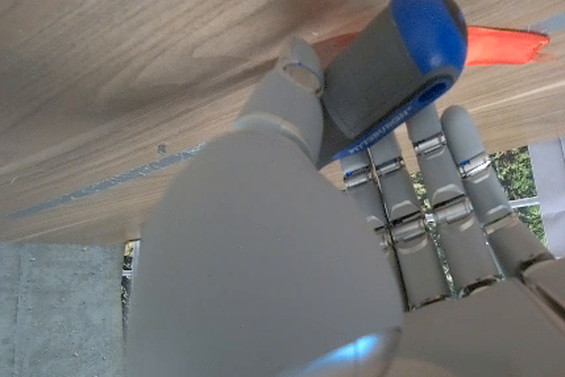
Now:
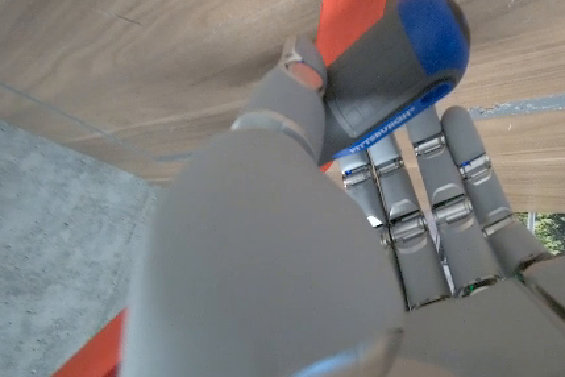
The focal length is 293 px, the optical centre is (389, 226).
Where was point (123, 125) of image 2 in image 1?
out of view
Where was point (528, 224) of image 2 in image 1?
hidden
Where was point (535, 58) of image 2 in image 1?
hidden
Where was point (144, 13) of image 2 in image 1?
out of view
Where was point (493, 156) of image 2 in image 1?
hidden
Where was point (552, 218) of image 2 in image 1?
hidden
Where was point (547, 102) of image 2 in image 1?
hidden
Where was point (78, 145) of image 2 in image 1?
out of view
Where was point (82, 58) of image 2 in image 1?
out of view
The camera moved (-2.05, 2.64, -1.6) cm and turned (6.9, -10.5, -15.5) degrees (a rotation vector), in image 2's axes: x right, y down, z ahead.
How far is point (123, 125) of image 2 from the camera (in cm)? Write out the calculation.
Match in image 1: out of view, so can't triangulate
Depth by eye ~ 49.5 cm
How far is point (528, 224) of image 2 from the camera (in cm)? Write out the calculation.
Match in image 1: hidden, so can't triangulate
Depth by eye ~ 50.4 cm
